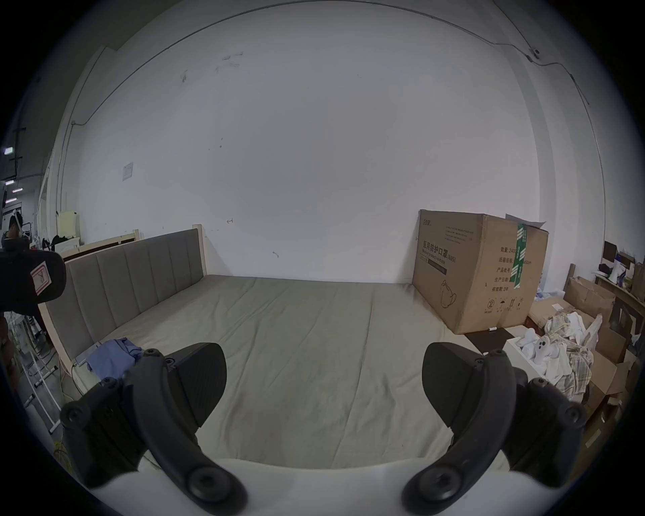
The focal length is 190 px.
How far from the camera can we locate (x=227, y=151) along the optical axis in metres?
1.08

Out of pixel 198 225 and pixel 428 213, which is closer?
pixel 428 213

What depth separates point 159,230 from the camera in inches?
49.47

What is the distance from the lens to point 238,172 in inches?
43.90

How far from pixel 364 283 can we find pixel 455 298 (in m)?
0.60

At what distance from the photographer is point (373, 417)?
339 mm

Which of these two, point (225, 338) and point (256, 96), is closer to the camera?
point (225, 338)

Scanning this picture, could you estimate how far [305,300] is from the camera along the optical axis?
954 millimetres

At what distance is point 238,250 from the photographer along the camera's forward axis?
4.086 feet

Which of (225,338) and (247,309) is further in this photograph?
(247,309)

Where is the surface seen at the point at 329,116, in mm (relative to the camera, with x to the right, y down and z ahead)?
(45, -895, 992)

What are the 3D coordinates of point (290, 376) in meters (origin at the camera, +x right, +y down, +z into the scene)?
(-0.090, 0.336, 0.472)

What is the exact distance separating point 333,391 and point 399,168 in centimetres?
119.5

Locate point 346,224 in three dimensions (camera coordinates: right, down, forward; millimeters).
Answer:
(148, -211, 1160)

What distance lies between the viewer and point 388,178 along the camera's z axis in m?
1.07

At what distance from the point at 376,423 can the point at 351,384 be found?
0.14 m

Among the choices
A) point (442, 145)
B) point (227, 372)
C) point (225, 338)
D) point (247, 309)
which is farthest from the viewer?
point (442, 145)

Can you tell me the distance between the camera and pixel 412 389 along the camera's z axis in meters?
0.41

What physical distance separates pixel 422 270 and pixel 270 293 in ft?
2.96

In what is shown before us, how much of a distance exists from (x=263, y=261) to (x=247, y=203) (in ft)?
1.33

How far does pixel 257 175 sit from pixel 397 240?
997mm

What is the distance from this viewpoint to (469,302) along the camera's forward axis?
1.953 ft

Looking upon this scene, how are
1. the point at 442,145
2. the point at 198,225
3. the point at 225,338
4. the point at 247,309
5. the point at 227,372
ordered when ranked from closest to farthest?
the point at 227,372, the point at 225,338, the point at 247,309, the point at 442,145, the point at 198,225
